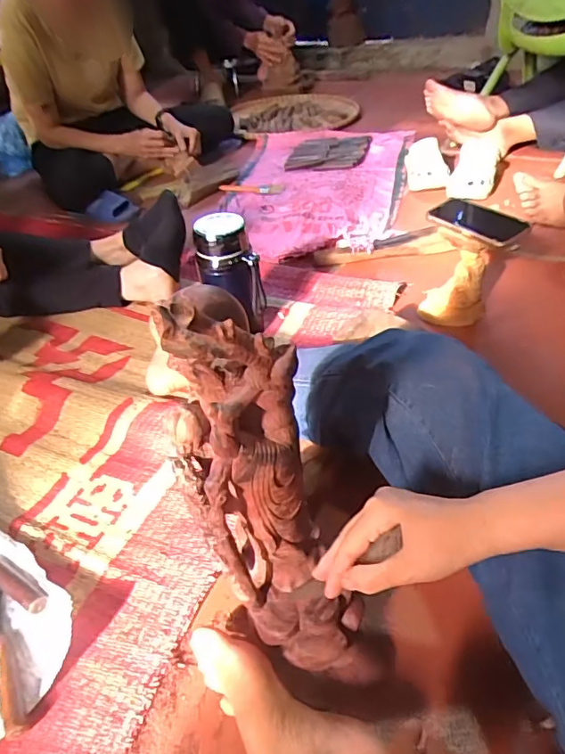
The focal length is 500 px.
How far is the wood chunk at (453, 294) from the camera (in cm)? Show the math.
Opposite edges: (461, 249), (461, 327)
True size ≈ 13.5 cm
Size in pixels = 327 − 249 = 78 px
Distance from the camera = focal length × true size ÷ size in pixels = 500 × 13.5 ÷ 78 = 86.5 cm
